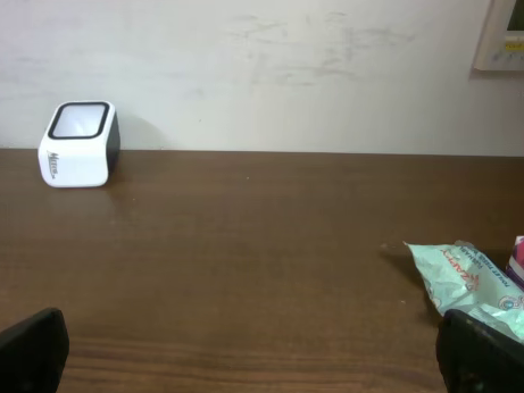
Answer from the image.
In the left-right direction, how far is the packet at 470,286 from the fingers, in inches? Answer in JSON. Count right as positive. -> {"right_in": 7.1}
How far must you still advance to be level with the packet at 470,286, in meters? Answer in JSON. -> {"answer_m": 0.169}
